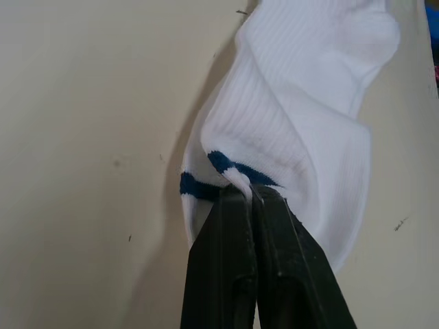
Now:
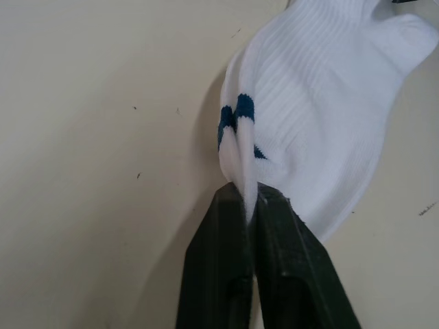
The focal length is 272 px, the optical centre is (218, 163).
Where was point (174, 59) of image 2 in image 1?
[145, 99]
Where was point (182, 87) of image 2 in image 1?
[157, 132]
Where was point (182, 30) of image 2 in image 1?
[151, 62]
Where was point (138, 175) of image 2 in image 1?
[121, 241]
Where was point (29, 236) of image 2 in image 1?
out of view
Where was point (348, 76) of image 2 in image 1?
[323, 99]
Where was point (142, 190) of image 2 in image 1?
[127, 258]
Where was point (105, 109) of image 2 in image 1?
[76, 170]
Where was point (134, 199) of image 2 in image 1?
[119, 270]
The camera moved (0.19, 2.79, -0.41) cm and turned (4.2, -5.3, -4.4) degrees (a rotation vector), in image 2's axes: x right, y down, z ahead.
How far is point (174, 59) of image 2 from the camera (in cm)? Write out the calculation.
Match in image 1: (145, 99)
Lens distortion: small
Corrected for the turn = (145, 99) rotated by (-4.2, 5.3, 4.4) degrees = (176, 116)
Parallax in y = 116 - 59 = 57 px
Pixels from centre = 116 - 163 = -47 px
Depth = (focal length * move down - pixels from centre * move ahead) / parallax = (272 * 2.79 - (-47) * (-0.41)) / 57 = (758.88 - 19.27) / 57 = 739.61 / 57 = 13.0 cm
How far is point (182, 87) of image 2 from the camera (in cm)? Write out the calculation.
Match in image 1: (157, 132)
Lens distortion: small
Corrected for the turn = (157, 132) rotated by (-4.2, 5.3, 4.4) degrees = (185, 149)
Parallax in y = 149 - 87 = 62 px
Pixels from centre = 149 - 163 = -14 px
Depth = (focal length * move down - pixels from centre * move ahead) / parallax = (272 * 2.79 - (-14) * (-0.41)) / 62 = (758.88 - 5.74) / 62 = 753.14 / 62 = 12.1 cm
